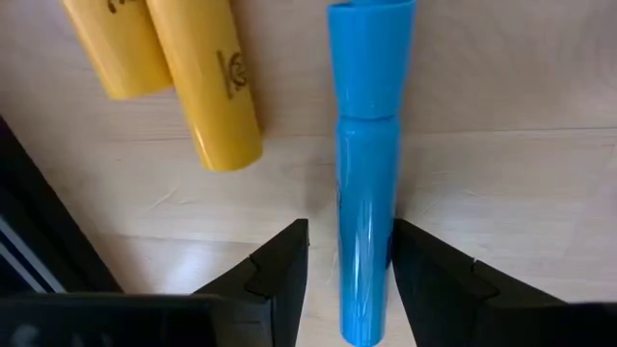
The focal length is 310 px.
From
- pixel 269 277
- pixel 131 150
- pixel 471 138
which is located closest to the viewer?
pixel 269 277

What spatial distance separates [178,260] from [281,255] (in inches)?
3.70

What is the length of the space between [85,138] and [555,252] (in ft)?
0.568

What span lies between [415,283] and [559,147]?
2.14 inches

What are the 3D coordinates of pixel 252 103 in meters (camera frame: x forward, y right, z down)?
(0.087, -0.017, -0.020)

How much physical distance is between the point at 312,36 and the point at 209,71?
28 mm

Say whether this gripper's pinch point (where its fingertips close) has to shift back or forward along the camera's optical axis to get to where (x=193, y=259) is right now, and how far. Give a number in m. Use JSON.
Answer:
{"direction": "forward", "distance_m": 0.035}

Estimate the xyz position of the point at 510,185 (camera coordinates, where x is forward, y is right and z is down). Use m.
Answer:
(0.093, 0.060, 0.003)

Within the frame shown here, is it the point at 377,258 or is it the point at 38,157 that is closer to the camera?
the point at 377,258

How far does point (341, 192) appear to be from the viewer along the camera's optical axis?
0.276 feet

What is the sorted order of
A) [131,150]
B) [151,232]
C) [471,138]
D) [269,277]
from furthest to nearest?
[151,232], [131,150], [471,138], [269,277]

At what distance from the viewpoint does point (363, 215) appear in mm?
83

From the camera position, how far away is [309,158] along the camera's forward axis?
0.102 meters

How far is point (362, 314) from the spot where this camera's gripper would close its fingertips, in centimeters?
2.8

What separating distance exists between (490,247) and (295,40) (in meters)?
0.093

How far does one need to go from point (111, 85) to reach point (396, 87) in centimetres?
7.2

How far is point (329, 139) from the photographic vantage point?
0.097m

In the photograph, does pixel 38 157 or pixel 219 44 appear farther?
pixel 38 157

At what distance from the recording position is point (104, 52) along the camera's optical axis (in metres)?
0.076

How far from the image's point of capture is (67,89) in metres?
0.108

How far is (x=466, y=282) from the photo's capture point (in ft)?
0.203

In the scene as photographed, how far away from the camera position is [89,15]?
7.3cm

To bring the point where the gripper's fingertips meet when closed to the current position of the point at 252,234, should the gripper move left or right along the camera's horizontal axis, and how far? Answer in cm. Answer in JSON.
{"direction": "left", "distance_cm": 3.4}

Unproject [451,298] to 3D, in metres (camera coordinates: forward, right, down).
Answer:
(0.063, 0.028, 0.025)

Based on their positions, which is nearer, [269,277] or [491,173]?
[269,277]

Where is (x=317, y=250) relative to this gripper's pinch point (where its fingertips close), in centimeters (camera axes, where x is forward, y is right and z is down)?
(1.4, -0.8, 1.0)

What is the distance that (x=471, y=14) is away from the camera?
2.85 inches
